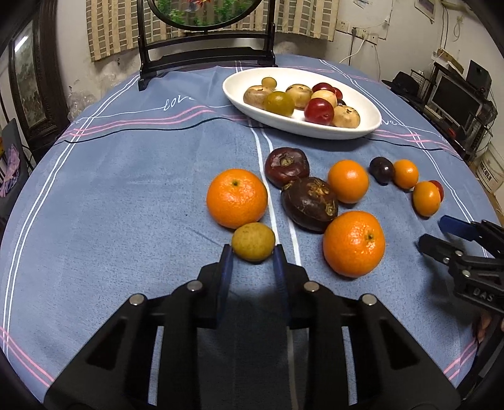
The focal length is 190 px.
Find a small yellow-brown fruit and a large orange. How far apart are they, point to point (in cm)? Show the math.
Small yellow-brown fruit: pixel (252, 239), depth ≈ 11.5 cm
Large orange: pixel (236, 198), depth ≈ 12.8 cm
Gap across the image ≈ 2.7 cm
Depth gap = 12.8 - 11.5 = 1.3 cm
Total distance = sqrt(gap across the image^2 + depth gap^2) = sqrt(2.7^2 + 1.3^2) = 3.0 cm
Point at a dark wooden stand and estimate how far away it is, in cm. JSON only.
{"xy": [205, 60], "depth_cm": 41.0}
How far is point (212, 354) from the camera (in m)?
0.088
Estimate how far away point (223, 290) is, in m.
0.085
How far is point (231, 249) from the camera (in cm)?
11.7
